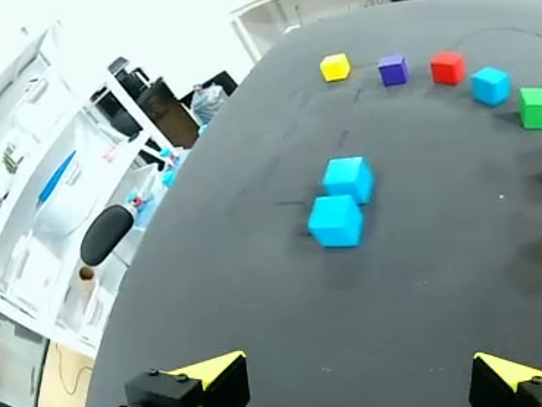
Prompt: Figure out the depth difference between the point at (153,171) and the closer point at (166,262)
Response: 123.4 centimetres

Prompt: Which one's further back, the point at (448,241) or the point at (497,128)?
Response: the point at (497,128)

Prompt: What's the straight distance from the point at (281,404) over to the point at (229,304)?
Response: 10.5 centimetres

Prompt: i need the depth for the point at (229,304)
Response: 27.0 centimetres

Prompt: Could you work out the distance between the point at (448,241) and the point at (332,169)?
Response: 11.5 centimetres

